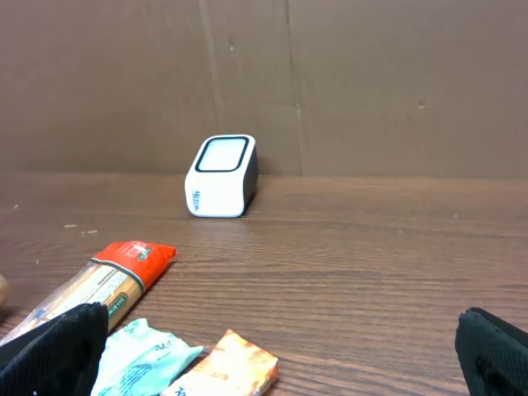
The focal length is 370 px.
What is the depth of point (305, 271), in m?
0.419
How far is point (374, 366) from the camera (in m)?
0.298
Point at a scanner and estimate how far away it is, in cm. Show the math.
Location: (222, 175)
Edge pixels: (186, 176), (258, 176)
Apparent span = 258 − 186 = 72 px
Actual span ≈ 11.1 cm
Distance from the camera = focal length × actual span / apparent span = 370 × 11.1 / 72 = 57.0 cm
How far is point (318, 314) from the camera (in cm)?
35.6
